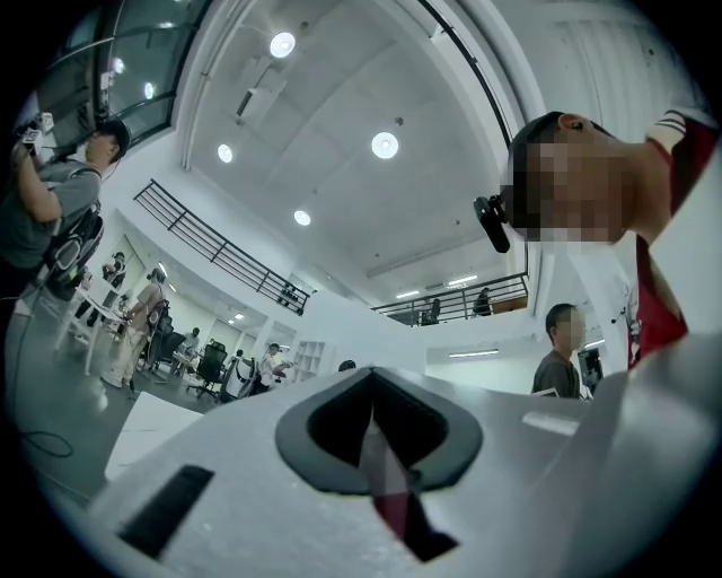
How much farther than the surface at (351, 172) is the surface at (483, 277) from the camera? Give it in cm. Format: JSON
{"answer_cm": 231}
Compute the depth of the surface at (218, 359) in camera coordinates. Give it in cm. Format: JSON
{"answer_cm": 281}
How far off is the surface at (280, 169) from whoever took this picture? Give it in cm. Format: JSON
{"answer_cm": 434}
Depth reading at the surface at (456, 158)? Give it in cm. Format: JSON
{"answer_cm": 347}
